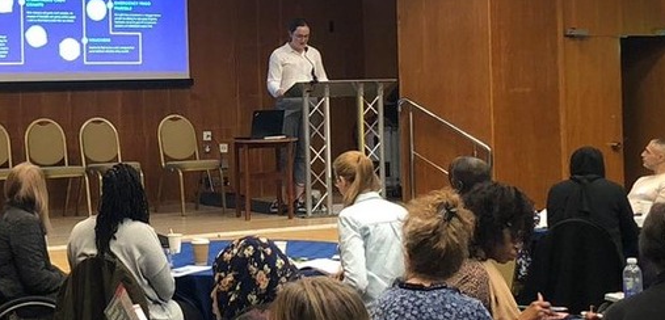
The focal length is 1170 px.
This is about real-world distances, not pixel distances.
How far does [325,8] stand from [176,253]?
7.33 metres

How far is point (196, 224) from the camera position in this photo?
9.90 m

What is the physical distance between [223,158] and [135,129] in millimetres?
988

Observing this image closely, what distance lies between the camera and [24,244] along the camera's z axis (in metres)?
5.55

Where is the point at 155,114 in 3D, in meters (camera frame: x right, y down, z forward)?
(-1.81, -0.46, 11.96)

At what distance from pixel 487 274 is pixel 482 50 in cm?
712

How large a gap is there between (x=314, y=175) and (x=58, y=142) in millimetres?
2460

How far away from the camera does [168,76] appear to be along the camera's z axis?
39.1ft

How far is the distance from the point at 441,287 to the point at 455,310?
0.32 ft

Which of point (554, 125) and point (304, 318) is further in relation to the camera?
point (554, 125)

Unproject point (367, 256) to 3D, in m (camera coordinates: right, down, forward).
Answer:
(0.15, 0.42, 5.02)

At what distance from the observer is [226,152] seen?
12.3 m

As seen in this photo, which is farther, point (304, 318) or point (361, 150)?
point (361, 150)

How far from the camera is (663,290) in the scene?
287 centimetres

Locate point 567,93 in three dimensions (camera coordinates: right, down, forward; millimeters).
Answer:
(2278, -642, 11288)

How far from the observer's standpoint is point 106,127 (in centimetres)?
1138

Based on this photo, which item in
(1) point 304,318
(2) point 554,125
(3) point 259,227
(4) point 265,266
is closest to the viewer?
(1) point 304,318

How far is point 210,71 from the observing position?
12285 mm

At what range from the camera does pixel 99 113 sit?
1169cm

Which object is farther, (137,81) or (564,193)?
(137,81)

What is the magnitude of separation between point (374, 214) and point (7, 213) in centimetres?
182

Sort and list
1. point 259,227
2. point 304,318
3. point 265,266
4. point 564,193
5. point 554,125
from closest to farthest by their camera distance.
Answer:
point 304,318 < point 265,266 < point 564,193 < point 259,227 < point 554,125

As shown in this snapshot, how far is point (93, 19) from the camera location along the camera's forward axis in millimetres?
11469
